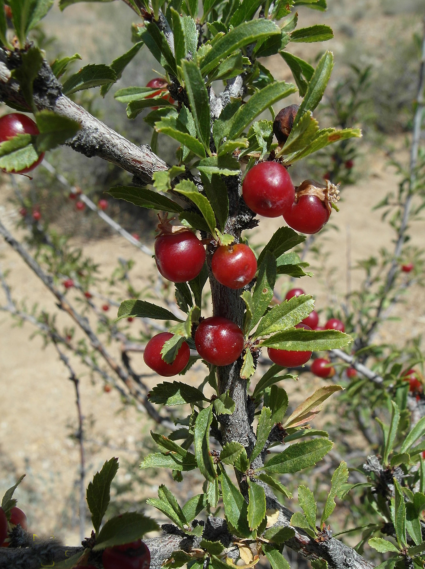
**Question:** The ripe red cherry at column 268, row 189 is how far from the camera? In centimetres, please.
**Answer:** Around 9.6 centimetres.

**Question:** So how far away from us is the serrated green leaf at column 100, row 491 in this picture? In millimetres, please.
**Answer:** Around 109 millimetres.

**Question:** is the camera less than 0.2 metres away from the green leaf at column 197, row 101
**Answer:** Yes.

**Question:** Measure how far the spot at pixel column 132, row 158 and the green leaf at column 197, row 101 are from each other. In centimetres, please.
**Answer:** Around 1.9 centimetres.

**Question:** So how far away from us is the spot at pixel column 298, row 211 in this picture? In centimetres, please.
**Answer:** Around 10.7 centimetres.

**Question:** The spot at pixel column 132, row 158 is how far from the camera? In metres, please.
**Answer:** Around 0.101 metres.

